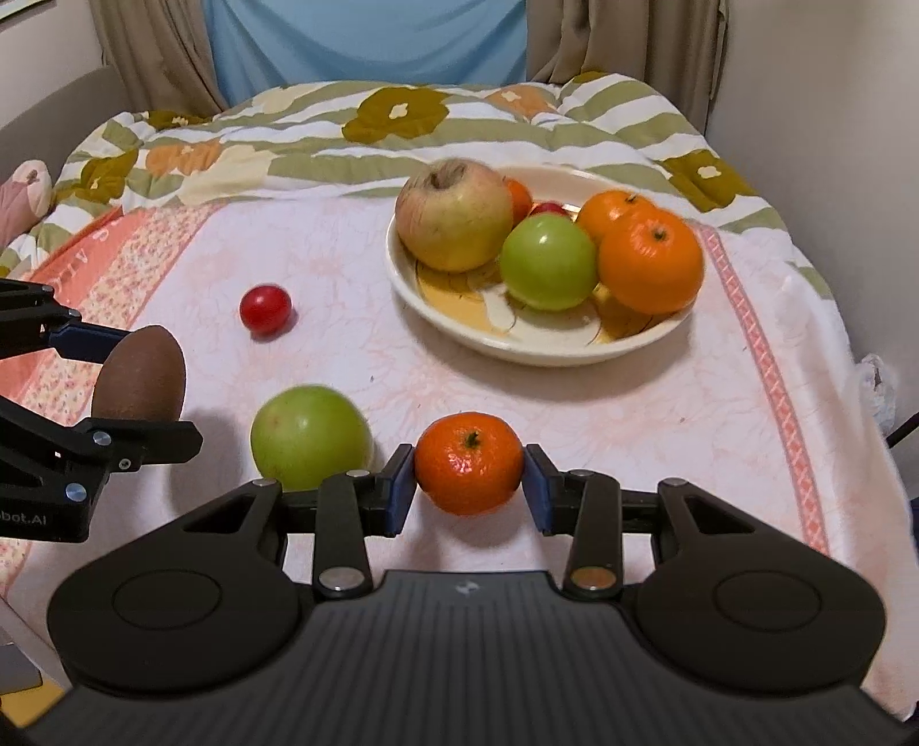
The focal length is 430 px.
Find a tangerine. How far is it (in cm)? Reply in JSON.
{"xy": [470, 454], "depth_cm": 12.6}
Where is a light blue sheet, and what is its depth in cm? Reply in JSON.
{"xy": [266, 45], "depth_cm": 113.8}
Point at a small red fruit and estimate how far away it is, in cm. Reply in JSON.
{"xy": [266, 306], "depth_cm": 24.0}
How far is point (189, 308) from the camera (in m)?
0.272
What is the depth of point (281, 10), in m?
1.041
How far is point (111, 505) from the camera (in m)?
0.172
